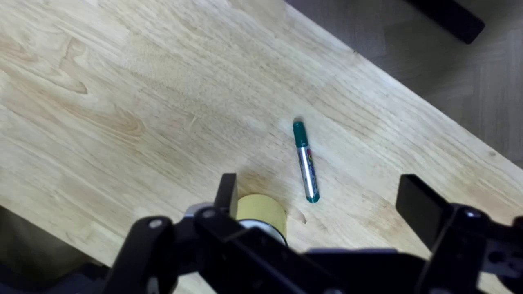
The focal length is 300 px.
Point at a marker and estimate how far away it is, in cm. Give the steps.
Pixel: (307, 161)
Edges: (297, 118), (314, 202)
Span in pixels = √((314 − 297)² + (202 − 118)²) = 86 px
True span ≈ 12.1 cm
Distance from the camera = focal length × true span ÷ span in pixels = 300 × 12.1 ÷ 86 = 42.2 cm
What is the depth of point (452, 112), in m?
1.055
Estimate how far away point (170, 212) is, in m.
0.476
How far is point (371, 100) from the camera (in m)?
0.392
